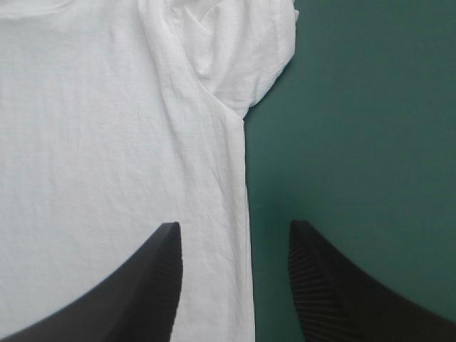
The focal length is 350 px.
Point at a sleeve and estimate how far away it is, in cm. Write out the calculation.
Pixel: (238, 42)
Opposite edges: (187, 58), (290, 58)
Apparent size = 290 - 187 = 103 px
Physical size ≈ 9.7 cm
Distance = focal length * physical size / apparent size = 350 * 9.7 / 103 = 33.0 cm
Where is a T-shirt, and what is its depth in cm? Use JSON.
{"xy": [127, 95], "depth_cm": 34.0}
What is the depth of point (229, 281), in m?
0.305
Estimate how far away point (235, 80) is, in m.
0.325
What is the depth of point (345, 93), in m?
0.317
